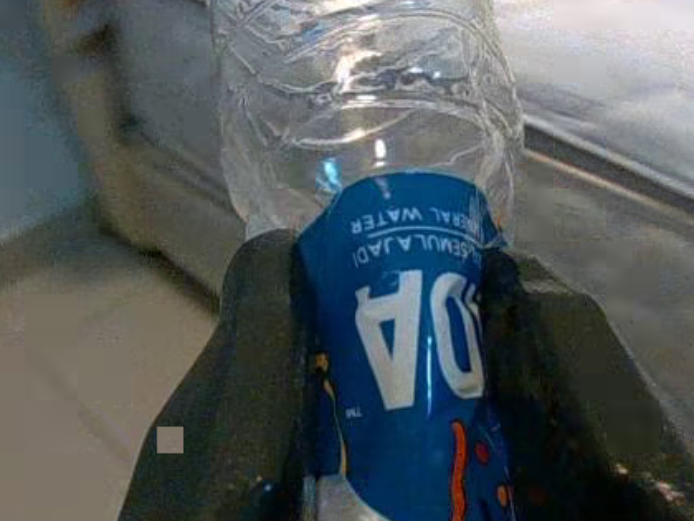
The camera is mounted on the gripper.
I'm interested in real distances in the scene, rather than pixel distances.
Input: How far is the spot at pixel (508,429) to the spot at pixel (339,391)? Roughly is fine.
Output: 2 centimetres
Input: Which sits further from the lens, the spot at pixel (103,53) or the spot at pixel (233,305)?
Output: the spot at pixel (103,53)
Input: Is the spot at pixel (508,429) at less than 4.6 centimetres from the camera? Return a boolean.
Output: false
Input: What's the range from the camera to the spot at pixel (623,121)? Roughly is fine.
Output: 39 centimetres
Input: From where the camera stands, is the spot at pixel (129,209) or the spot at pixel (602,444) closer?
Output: the spot at pixel (602,444)
